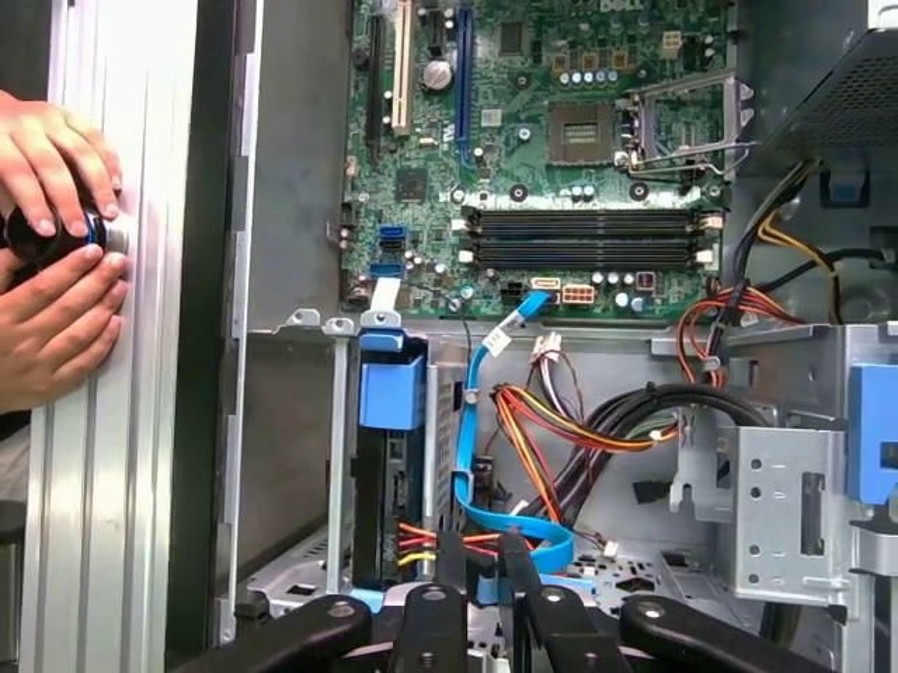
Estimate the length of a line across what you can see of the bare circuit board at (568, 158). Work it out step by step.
True span ≈ 23.3 cm
Edge pixels: (348, 155), (713, 161)
Apparent span = √((713 - 348)² + (161 - 155)²) = 365 px
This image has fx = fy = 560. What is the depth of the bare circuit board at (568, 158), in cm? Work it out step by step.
Distance = focal length × true span / apparent span = 560 × 23.3 / 365 = 35.7 cm
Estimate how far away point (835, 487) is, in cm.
18.8
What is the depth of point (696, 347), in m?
0.319
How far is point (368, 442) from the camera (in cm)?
23.0
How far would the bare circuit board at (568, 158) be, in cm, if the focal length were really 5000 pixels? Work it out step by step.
Distance = focal length × true span / apparent span = 5000 × 23.3 / 365 = 319.2 cm
